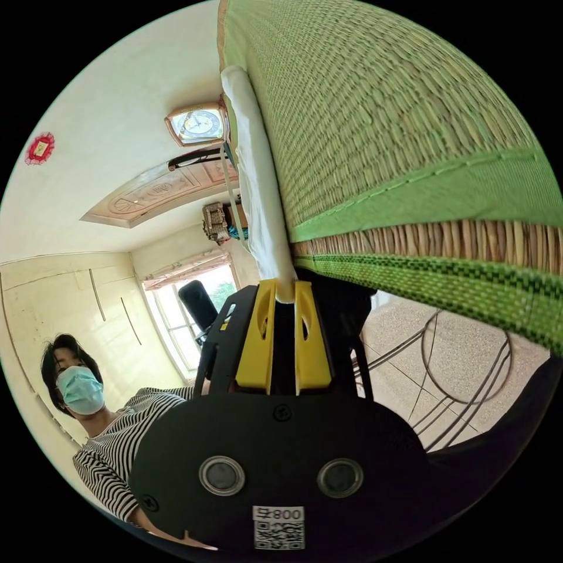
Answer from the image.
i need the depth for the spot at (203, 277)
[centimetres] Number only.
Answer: 365.3
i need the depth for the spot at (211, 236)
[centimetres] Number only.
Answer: 271.3
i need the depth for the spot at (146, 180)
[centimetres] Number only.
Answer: 131.2
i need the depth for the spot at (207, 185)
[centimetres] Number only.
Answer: 211.6
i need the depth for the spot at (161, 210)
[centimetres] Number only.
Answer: 217.5
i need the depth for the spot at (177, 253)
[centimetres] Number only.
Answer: 339.6
